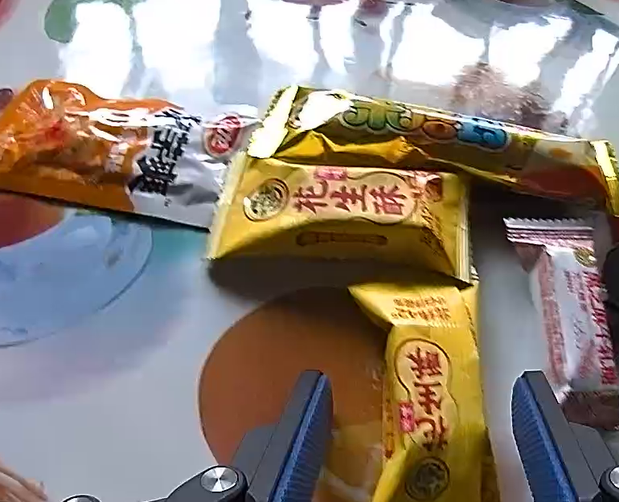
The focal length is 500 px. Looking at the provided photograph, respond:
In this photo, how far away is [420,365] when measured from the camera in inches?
4.56

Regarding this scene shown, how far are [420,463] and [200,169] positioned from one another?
110 mm

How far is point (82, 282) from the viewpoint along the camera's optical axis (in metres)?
0.141

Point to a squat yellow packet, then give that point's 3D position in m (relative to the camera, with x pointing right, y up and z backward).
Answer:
(341,222), at (0.009, 0.008, -0.135)

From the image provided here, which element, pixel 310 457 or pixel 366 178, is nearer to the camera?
pixel 310 457

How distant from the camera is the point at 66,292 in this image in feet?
0.456

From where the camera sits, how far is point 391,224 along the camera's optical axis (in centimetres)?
13.4

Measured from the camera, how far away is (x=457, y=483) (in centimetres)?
10.4

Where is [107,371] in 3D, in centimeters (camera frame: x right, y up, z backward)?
(-5.8, -3.3, -12.8)

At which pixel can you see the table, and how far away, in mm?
(116,402), 124 mm

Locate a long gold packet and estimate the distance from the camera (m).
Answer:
(444, 140), 0.148 m

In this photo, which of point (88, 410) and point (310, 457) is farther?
point (88, 410)

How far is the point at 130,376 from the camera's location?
12.8 centimetres

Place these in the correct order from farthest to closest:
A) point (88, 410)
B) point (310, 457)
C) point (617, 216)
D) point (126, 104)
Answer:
point (126, 104) → point (617, 216) → point (88, 410) → point (310, 457)

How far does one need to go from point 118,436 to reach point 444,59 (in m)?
0.197

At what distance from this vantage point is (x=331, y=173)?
0.142m

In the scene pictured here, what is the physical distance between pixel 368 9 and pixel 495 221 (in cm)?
13.2

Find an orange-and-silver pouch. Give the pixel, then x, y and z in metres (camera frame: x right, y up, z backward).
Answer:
(100,154), at (-0.073, 0.032, -0.157)

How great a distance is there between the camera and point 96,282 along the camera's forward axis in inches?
5.58

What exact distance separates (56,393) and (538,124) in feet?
0.676

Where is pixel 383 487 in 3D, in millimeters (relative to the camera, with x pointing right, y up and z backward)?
(16, -56, -108)

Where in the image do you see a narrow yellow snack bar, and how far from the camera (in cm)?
(433, 426), 10.8 cm
